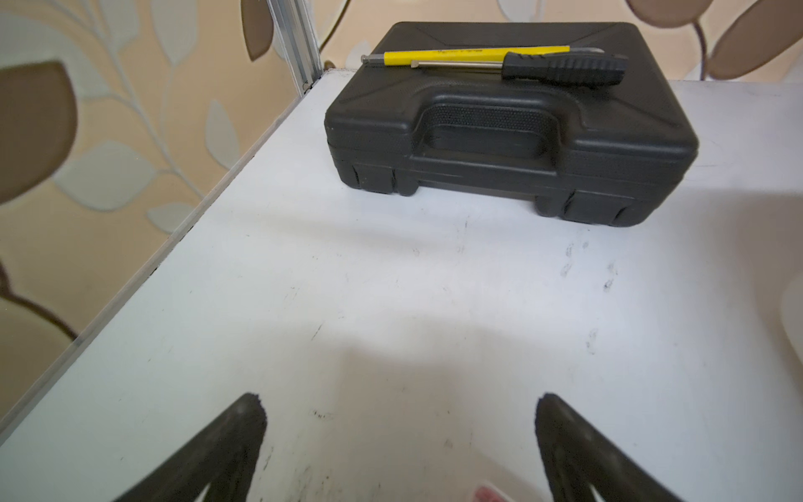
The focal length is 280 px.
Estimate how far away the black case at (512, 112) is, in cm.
17.4
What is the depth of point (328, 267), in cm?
20.2
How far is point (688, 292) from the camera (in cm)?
16.8
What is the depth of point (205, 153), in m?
0.317
